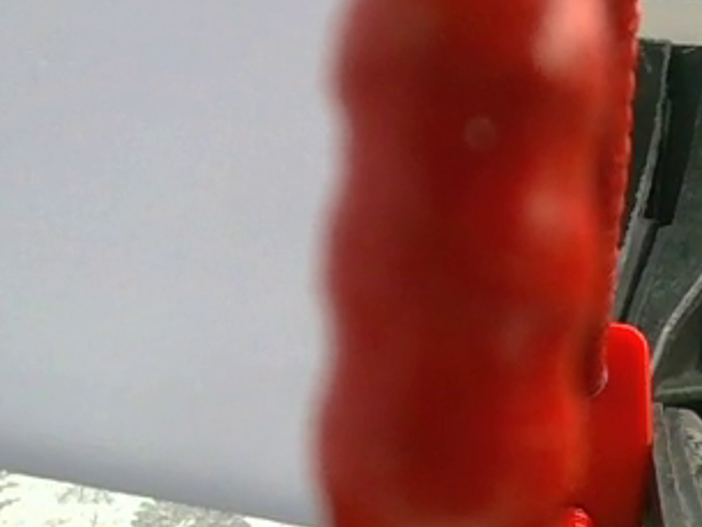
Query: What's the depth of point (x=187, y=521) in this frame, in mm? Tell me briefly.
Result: Measured from the camera, point (x=187, y=521) is 848 mm away.
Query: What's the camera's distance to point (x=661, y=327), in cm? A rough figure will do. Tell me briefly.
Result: The distance from the camera to point (x=661, y=327) is 18 cm.
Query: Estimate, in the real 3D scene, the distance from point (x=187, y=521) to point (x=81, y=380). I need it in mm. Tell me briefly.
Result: Point (x=81, y=380) lies at a distance from point (x=187, y=521) of about 147 mm.
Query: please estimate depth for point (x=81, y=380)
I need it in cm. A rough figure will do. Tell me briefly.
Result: Measured from the camera, point (x=81, y=380) is 89 cm away.
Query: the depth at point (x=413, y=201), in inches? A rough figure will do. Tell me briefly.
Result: The camera sees point (x=413, y=201) at a depth of 2 in.
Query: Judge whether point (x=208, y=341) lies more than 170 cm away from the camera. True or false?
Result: False
